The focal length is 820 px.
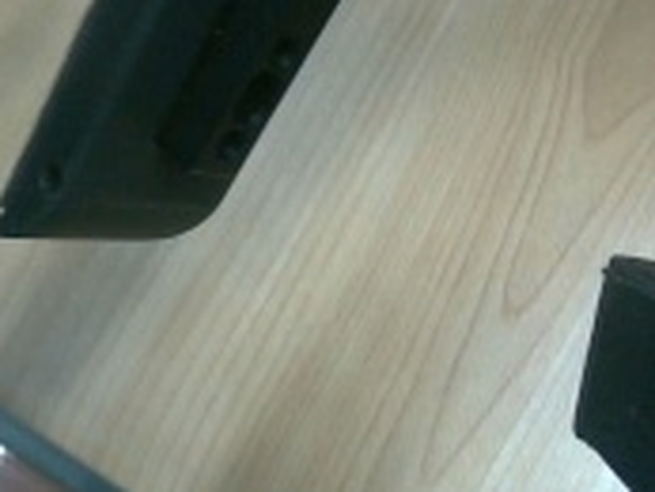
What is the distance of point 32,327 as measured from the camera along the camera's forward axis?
0.222 meters

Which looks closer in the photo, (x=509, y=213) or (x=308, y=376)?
(x=308, y=376)

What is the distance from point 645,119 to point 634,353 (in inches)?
6.86

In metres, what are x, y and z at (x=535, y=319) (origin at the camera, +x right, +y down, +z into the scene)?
(0.053, 0.020, 0.229)

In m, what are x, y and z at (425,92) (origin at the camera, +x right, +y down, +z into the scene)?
(0.028, -0.045, 0.255)

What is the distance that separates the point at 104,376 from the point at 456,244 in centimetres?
10.3

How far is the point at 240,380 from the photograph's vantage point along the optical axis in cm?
21.9

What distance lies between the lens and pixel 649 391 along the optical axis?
93mm

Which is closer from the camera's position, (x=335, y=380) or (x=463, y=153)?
(x=335, y=380)

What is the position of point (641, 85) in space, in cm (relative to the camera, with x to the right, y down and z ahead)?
(8.8, -4.6, 25.8)

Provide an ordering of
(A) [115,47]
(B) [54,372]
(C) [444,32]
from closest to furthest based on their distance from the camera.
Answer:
(A) [115,47] → (B) [54,372] → (C) [444,32]

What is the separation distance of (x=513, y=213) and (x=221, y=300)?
84 millimetres

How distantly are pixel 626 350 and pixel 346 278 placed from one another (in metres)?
0.138

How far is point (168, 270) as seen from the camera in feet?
0.755

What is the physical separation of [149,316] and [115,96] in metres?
0.156

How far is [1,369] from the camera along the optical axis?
21.7 cm

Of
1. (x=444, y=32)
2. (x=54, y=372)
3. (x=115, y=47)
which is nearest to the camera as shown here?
(x=115, y=47)

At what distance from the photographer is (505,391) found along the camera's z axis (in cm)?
22.2

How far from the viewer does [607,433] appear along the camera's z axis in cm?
10.1

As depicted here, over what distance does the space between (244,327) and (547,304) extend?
0.262 feet

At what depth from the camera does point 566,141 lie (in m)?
0.250

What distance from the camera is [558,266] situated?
235mm

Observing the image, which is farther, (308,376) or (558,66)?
(558,66)
